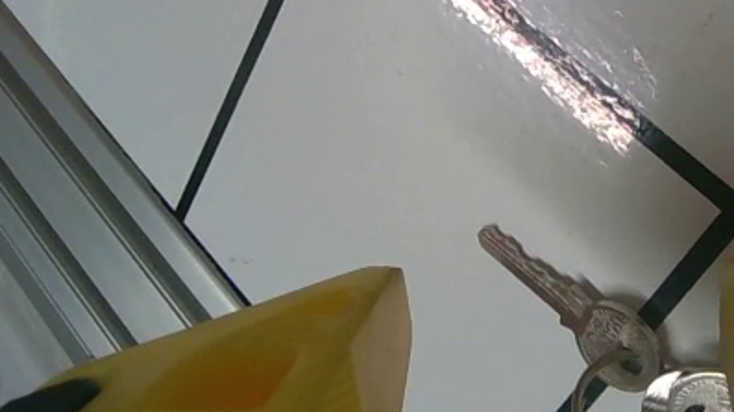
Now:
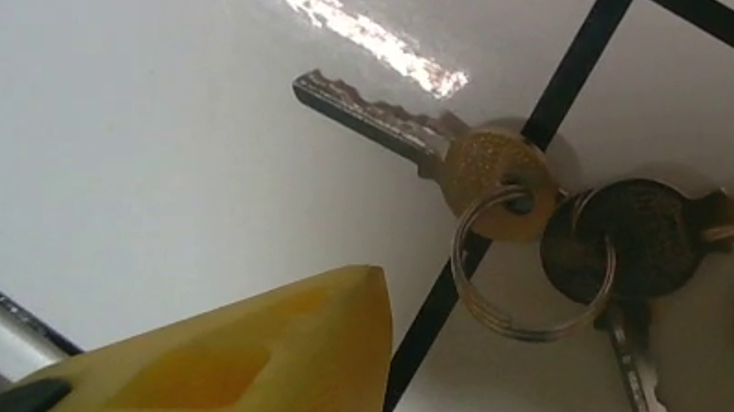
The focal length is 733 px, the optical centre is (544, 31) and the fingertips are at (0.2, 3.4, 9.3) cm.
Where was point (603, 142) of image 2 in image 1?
[699, 337]
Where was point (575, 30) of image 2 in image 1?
[692, 243]
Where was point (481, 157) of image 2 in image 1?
[607, 323]
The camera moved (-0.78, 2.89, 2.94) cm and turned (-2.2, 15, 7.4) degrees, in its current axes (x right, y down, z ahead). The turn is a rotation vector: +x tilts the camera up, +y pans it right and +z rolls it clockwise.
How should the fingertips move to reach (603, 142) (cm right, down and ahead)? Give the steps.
Same point in image 1: (699, 337)
Lens distortion: small
Corrected for the turn = (699, 337) rotated by (2.2, -15, -7.4) degrees = (539, 288)
Shift in y = 288 - 142 = 146 px
Pixels from centre = 288 - 31 = 257 px
Depth = (focal length * move down - pixels from centre * move ahead) / shift = (733 * 2.89 - 257 * 2.94) / 146 = (2118.37 - 755.58) / 146 = 1362.79 / 146 = 9.3 cm
Right of the camera = (x - centre x) * depth / focal length = (603 - 544) * 9.3 / 733 = 0.7 cm
Down from the camera = (y - centre y) * depth / focal length = (142 - 31) * 9.3 / 733 = 1.4 cm
Offset = (right, down, depth) - fingertips = (0.7, 1.4, 9.3) - (0.2, 3.4, 9.3) = (0.5, -2.0, 0.0) cm
Between the fingers? maybe
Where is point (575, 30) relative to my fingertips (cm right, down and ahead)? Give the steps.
Same point in image 1: (692, 243)
Lens distortion: small
Corrected for the turn = (692, 243) rotated by (2.2, -15, -7.4) degrees = (521, 201)
Shift in y = 201 - 30 = 171 px
Pixels from centre = 201 - 31 = 170 px
Depth = (focal length * move down - pixels from centre * move ahead) / shift = (733 * 2.89 - 170 * 2.94) / 171 = (2118.37 - 499.8) / 171 = 1618.57 / 171 = 9.5 cm
Right of the camera = (x - centre x) * depth / focal length = (575 - 544) * 9.5 / 733 = 0.4 cm
Down from the camera = (y - centre y) * depth / focal length = (30 - 31) * 9.5 / 733 = 0.0 cm
Offset = (right, down, depth) - fingertips = (0.4, 0.0, 9.5) - (0.2, 3.4, 9.3) = (0.2, -3.4, 0.2) cm
Between the fingers? no
